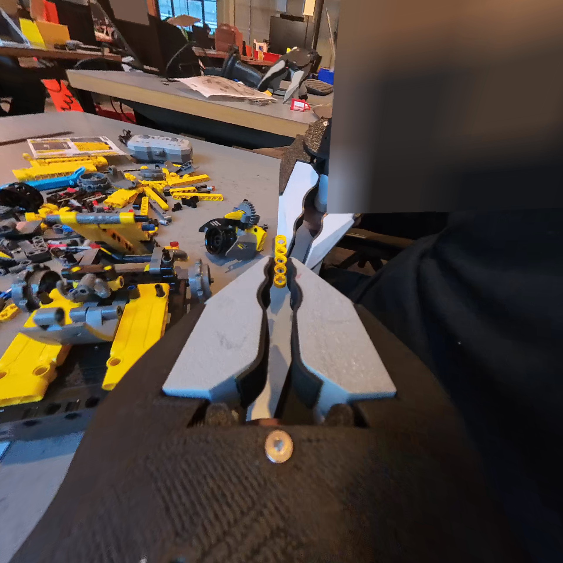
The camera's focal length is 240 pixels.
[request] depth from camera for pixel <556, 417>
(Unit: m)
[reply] 0.104 m
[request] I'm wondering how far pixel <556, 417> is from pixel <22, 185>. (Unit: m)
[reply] 0.475 m
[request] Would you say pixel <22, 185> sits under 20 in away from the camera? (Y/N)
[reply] Y
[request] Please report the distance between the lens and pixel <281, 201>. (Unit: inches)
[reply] 8.0 in
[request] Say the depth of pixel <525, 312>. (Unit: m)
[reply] 0.129 m
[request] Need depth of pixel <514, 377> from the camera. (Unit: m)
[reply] 0.120 m
